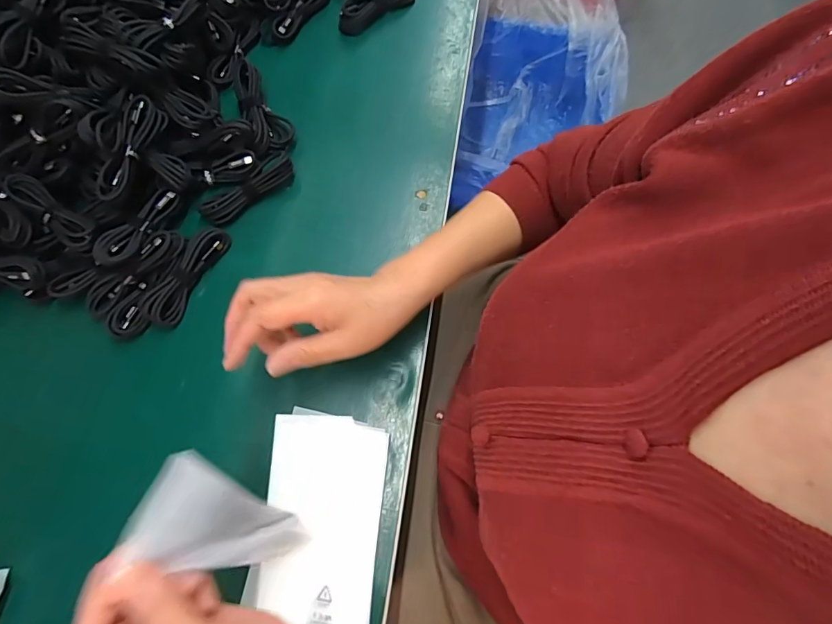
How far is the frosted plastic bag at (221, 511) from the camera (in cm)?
28.5
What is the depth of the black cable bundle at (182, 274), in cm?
44.4
